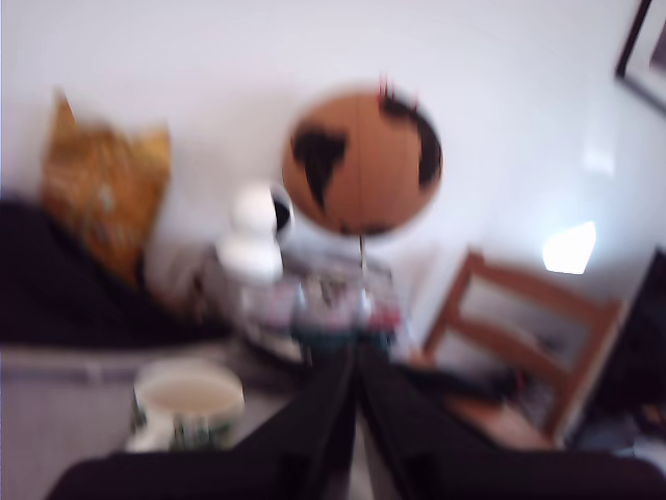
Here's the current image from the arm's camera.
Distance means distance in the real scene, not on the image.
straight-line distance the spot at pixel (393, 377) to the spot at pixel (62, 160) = 20 in
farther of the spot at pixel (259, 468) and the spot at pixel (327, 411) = The spot at pixel (327, 411)
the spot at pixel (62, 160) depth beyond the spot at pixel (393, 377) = 15 in
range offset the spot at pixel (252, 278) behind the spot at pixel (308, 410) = 15 in
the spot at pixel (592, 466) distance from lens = 2 in
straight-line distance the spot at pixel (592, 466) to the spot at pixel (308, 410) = 2 in
